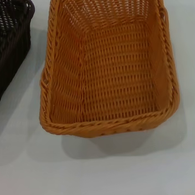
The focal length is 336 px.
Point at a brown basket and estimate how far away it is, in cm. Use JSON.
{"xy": [109, 59], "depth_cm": 58.8}
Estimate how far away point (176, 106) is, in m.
0.443
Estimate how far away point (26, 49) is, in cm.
61.6
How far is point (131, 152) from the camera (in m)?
0.501
